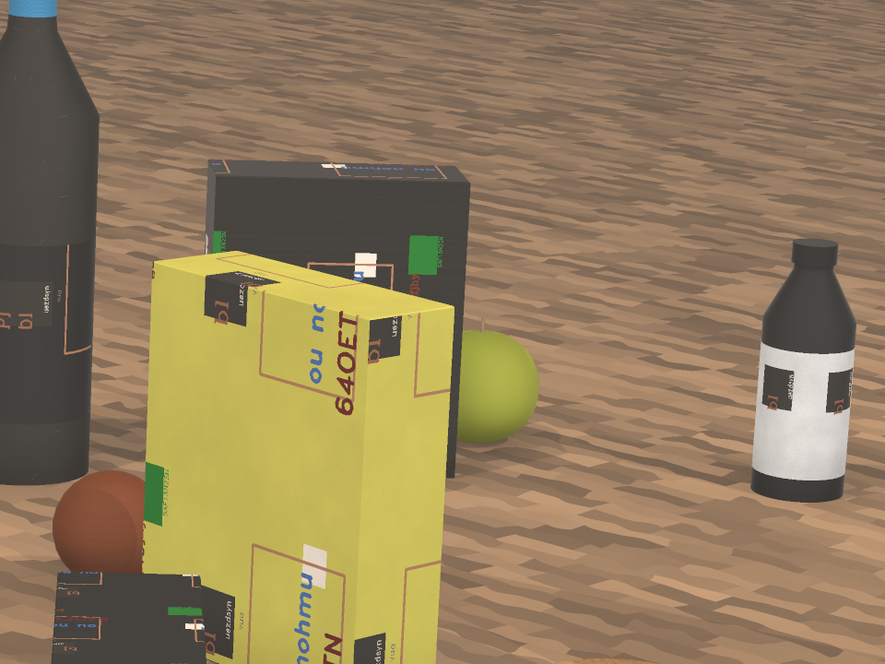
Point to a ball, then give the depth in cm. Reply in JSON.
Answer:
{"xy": [101, 524], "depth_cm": 193.3}

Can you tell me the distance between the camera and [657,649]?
75.02 inches

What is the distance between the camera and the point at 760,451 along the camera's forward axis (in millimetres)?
2247

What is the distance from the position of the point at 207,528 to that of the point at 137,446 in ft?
1.53

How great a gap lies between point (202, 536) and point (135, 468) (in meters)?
0.41

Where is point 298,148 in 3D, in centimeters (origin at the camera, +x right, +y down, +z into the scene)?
(-14.9, -19.0, 353.8)

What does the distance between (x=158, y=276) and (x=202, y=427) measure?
85mm

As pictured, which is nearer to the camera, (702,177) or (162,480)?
(162,480)

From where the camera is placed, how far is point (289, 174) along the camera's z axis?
220.0 centimetres

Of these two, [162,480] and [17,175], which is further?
[17,175]

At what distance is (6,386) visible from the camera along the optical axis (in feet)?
7.09

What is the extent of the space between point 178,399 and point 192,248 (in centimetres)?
114.8

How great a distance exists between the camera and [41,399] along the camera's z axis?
2167 mm

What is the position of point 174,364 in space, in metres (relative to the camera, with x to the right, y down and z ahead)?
(-0.144, 0.018, 1.835)

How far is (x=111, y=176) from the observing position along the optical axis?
3.31 metres

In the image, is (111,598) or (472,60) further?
(472,60)

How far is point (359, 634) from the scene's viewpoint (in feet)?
5.77

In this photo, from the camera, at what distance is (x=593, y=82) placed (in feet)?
13.56
